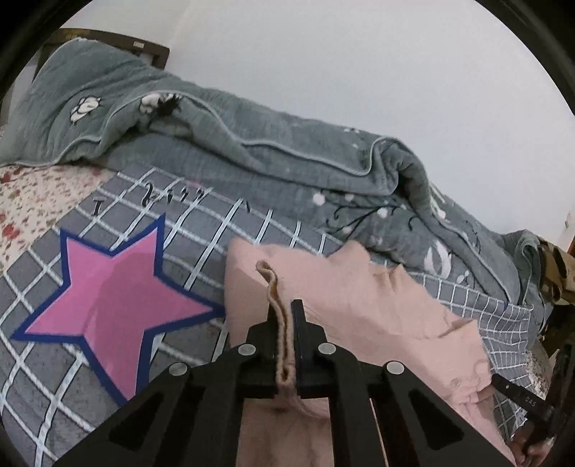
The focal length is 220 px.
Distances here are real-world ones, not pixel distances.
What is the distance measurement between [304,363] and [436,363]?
0.237m

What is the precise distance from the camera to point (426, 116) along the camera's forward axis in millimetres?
531

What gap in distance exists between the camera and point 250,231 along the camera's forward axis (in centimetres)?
25.0

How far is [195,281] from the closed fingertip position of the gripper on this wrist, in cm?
8.8

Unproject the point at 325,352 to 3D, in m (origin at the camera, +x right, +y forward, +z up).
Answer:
(0.015, 0.076, -0.039)

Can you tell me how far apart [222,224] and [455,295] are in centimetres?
43.0

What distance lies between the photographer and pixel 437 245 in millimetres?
348

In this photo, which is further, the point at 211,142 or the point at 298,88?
the point at 298,88

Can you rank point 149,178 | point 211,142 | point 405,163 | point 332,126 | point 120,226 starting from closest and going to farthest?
point 120,226 < point 149,178 < point 211,142 < point 405,163 < point 332,126

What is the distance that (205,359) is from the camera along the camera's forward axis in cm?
12.9

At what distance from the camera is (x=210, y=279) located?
184mm

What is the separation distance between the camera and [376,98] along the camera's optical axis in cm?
55.1

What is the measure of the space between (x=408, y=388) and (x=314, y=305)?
0.161 meters

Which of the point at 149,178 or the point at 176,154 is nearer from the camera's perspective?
the point at 149,178

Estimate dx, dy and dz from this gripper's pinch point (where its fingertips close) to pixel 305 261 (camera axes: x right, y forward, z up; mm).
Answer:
(25, 125, 21)

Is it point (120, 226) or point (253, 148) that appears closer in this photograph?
point (120, 226)

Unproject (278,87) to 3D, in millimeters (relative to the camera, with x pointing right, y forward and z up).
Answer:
(-19, 594, 541)

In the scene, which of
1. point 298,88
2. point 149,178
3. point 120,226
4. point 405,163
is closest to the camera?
point 120,226

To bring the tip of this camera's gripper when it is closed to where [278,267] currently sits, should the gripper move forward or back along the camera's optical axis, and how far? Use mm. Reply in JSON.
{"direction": "forward", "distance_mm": 96}

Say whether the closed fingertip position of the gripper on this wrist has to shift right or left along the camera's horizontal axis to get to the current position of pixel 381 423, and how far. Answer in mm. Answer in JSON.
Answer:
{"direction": "right", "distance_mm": 35}

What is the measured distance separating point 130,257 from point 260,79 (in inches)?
28.60

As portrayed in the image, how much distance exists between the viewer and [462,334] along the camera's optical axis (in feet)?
0.878

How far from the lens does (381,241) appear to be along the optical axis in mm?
342

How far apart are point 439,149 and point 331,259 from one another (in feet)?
2.185

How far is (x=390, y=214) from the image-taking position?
0.336 m

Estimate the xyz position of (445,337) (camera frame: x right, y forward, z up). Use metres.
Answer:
(0.243, 0.248, -0.132)

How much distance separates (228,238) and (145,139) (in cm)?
23.2
